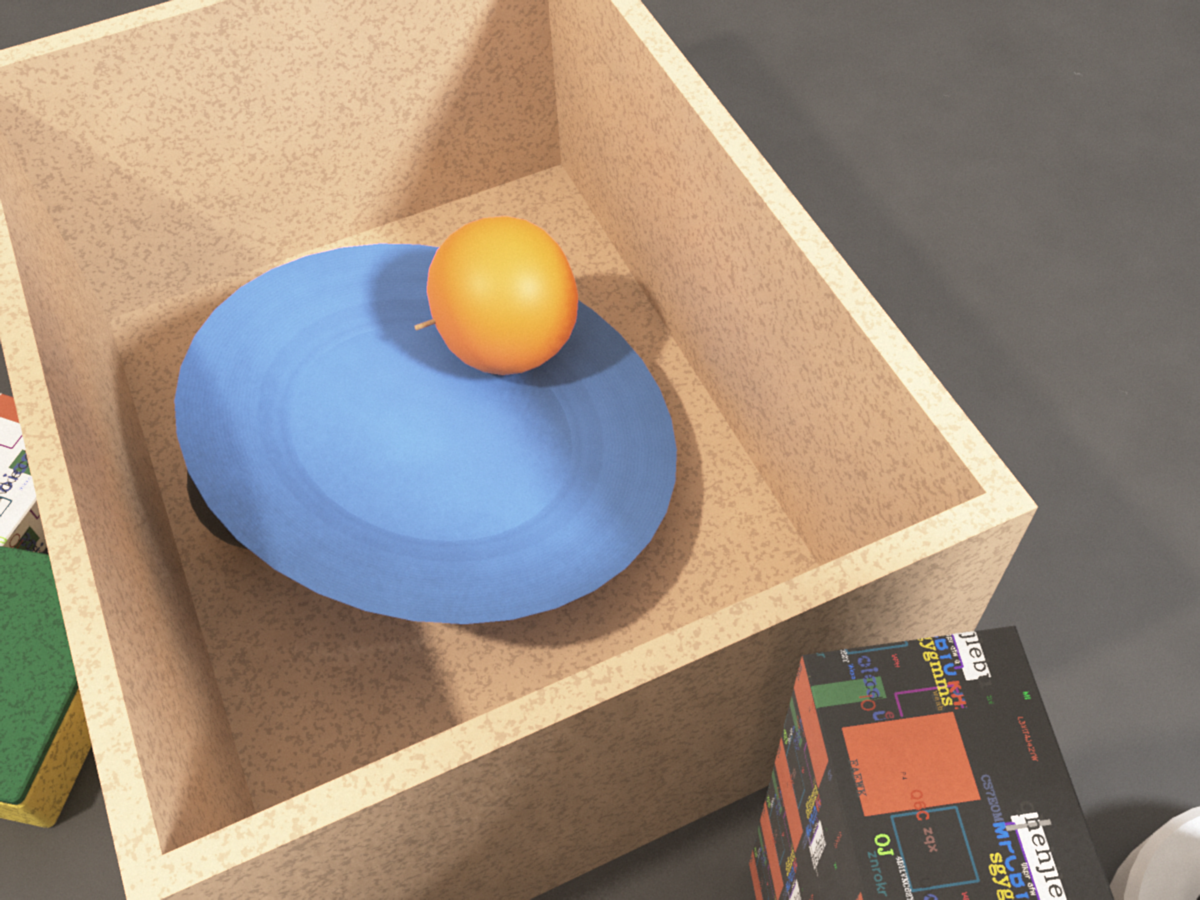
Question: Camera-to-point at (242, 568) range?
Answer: 58.1 centimetres

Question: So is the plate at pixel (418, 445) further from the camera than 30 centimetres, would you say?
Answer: yes

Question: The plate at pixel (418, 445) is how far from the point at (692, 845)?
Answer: 21.6 centimetres

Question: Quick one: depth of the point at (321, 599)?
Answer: 57.1 centimetres

